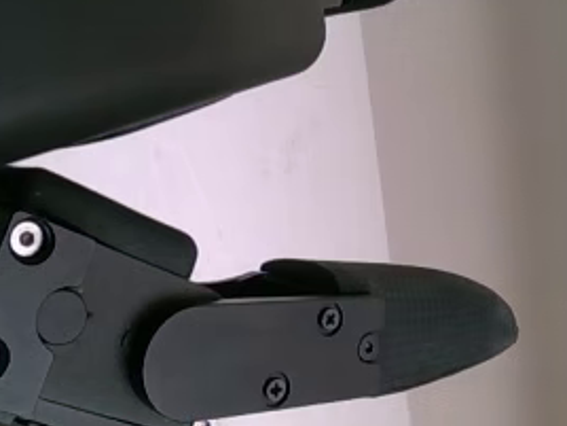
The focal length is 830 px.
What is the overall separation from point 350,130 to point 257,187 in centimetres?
12.7

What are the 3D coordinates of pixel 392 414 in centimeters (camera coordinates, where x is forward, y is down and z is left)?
(54.8, 13.3, -7.2)

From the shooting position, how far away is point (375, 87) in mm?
521

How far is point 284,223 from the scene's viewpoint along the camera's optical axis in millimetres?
394

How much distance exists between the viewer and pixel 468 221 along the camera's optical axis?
0.536 m

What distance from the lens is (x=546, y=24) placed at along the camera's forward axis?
0.489 meters

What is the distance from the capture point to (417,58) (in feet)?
1.679

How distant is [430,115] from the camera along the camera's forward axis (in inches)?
20.50

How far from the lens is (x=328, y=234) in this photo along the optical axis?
45.0 centimetres

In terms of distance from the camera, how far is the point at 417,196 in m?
0.538

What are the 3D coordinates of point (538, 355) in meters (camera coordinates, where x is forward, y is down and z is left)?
(0.553, 0.094, -0.168)

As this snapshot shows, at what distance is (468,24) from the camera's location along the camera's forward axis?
1.639ft

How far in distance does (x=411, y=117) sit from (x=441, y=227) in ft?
0.244

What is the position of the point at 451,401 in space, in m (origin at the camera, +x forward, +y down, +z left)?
(0.578, 0.131, -0.116)
